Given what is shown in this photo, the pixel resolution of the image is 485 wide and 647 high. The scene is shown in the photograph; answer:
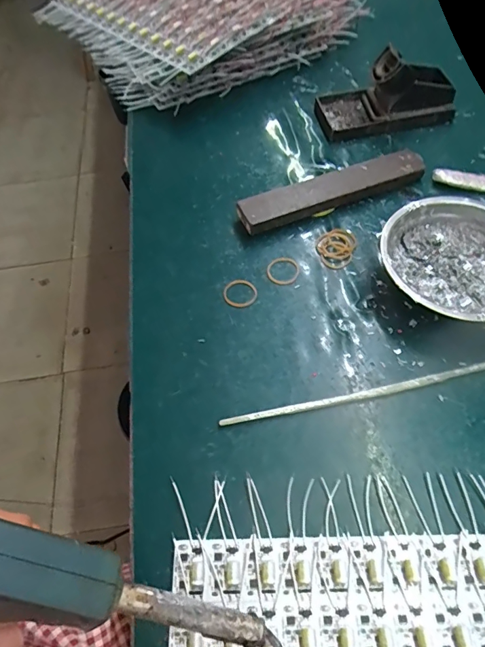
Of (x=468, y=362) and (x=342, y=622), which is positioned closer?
(x=342, y=622)

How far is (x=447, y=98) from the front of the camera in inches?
18.82

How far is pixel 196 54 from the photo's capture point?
0.30 meters

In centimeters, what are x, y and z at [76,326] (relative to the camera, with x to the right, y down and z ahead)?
(-45.9, 0.8, 118.0)

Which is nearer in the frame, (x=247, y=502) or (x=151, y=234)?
(x=247, y=502)

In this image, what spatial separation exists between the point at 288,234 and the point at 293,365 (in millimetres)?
139

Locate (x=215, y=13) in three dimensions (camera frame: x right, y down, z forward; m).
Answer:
(-0.028, -0.327, 0.451)

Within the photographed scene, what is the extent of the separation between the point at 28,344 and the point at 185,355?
0.98m

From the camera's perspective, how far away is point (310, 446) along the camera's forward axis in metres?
0.32

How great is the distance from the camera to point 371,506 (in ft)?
0.95

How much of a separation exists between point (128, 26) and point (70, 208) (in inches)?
47.88

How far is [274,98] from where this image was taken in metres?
0.52

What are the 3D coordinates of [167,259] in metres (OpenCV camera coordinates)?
(-0.073, -0.063, 0.418)

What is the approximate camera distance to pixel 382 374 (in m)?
0.34

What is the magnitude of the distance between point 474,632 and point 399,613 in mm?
43

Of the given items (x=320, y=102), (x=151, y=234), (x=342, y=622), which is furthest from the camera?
(x=320, y=102)

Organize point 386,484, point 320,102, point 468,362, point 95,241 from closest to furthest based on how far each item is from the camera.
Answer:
point 386,484, point 468,362, point 320,102, point 95,241

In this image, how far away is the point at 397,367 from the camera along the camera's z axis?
0.34 m

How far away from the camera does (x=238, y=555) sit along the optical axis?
0.916 feet

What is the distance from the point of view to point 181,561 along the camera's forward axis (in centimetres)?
28.0

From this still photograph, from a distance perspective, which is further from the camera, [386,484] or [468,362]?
[468,362]

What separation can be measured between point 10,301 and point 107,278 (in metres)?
0.29

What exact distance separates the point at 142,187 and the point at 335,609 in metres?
0.42
